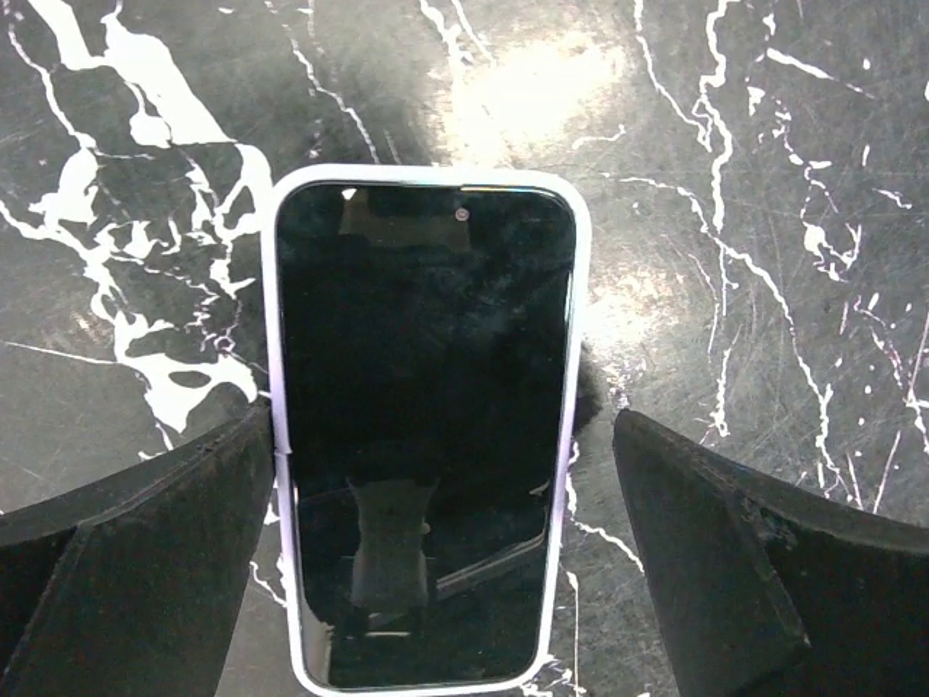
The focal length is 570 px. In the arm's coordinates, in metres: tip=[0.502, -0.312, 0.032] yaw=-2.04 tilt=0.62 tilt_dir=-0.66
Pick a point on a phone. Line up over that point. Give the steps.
Phone: at (427, 286)
Going straight down, the gripper lands at: (446, 422)
Error right in the image: about -0.006 m
Error up in the image: about 0.036 m
Image right, in the arm's axes = (cos(yaw), sin(yaw)) = (cos(-2.04), sin(-2.04)) = (-0.452, -0.892)
Image up, in the arm's axes = (-sin(yaw), cos(yaw)) = (0.892, -0.452)
Move = error right * image right + error up * image up = -0.006 * (-0.452, -0.892) + 0.036 * (0.892, -0.452) = (0.035, -0.011) m
Target = tip + move = (0.502, -0.312) + (0.035, -0.011) = (0.537, -0.323) m
Length of the move = sqrt(0.035^2 + (-0.011)^2) = 0.037 m
Lined up before the move (within 0.02 m)? 0.037 >= 0.02, so no
